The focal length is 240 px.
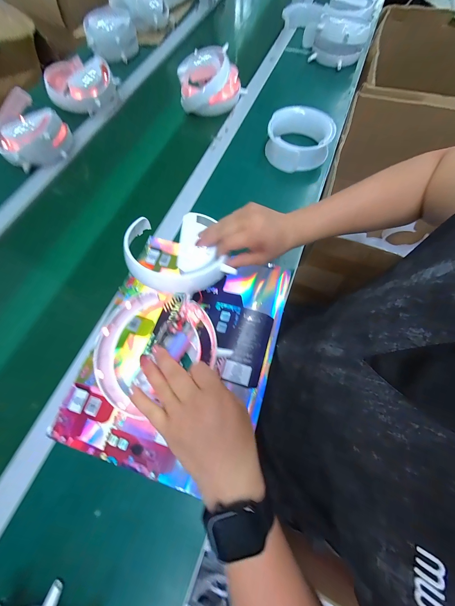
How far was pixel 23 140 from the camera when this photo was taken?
1.762 feet

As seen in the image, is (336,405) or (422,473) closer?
(422,473)

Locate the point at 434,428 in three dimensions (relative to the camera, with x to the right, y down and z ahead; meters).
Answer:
(0.141, 0.086, 0.160)

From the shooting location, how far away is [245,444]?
8.74 inches

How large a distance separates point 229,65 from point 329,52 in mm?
317

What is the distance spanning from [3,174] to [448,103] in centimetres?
105.1

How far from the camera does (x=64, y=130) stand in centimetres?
58.2

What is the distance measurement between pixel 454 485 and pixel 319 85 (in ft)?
3.244

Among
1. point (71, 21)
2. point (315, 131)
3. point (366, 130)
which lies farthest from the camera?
point (71, 21)

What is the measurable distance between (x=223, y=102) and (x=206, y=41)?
62.0 centimetres

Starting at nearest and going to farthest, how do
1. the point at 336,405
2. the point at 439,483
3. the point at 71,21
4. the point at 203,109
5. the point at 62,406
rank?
the point at 439,483 < the point at 336,405 < the point at 62,406 < the point at 203,109 < the point at 71,21

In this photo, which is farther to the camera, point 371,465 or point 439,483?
point 371,465

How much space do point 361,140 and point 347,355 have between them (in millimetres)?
799

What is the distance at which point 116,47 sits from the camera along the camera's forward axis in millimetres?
717

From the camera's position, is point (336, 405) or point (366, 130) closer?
point (336, 405)

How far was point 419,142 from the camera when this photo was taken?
66.9 cm

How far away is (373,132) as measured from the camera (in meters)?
0.685

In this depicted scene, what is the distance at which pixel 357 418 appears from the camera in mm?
192

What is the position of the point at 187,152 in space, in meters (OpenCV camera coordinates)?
(-0.123, -0.457, 0.723)

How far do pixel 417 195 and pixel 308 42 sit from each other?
0.736m

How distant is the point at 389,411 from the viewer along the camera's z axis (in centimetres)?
18.2

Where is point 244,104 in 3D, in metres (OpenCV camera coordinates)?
(0.048, -0.548, 0.657)

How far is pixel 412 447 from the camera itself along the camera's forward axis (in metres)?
0.160
